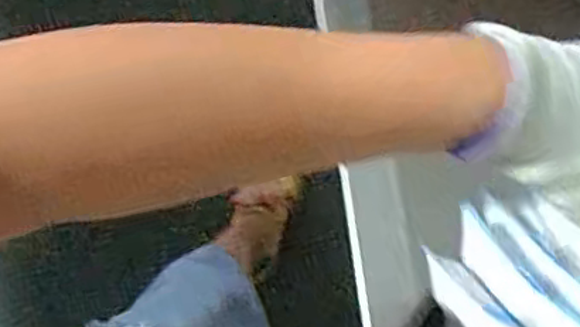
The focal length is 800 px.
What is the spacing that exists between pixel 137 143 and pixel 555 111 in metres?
0.142

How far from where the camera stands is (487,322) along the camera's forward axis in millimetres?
293

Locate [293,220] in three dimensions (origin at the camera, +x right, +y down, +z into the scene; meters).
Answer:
(0.006, 0.085, 1.191)

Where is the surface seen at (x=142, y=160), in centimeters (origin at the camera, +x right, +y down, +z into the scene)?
(-5.1, -0.1, 28.0)

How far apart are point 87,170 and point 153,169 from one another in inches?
0.87

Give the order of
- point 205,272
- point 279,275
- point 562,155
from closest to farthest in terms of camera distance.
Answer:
point 562,155
point 205,272
point 279,275

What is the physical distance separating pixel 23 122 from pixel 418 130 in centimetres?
13.4

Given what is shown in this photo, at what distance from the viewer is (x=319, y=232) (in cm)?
118.4

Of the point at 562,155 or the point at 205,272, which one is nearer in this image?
the point at 562,155

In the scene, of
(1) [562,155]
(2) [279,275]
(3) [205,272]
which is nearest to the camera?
(1) [562,155]

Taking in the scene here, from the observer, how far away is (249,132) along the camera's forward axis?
28.0cm

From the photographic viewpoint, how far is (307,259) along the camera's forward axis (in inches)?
46.40

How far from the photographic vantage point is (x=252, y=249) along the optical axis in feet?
3.926

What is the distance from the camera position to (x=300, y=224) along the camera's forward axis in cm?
118.5

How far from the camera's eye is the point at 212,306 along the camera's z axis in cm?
78.9

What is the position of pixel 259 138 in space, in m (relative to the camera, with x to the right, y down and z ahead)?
(-0.010, -0.009, 0.281)

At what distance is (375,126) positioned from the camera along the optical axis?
278 mm

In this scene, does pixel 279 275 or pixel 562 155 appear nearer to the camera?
pixel 562 155

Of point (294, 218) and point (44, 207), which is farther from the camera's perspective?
point (294, 218)

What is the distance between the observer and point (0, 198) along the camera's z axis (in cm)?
28.0

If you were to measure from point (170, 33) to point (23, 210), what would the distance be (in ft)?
0.263

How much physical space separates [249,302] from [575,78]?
612 mm

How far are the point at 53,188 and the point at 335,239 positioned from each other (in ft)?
3.002
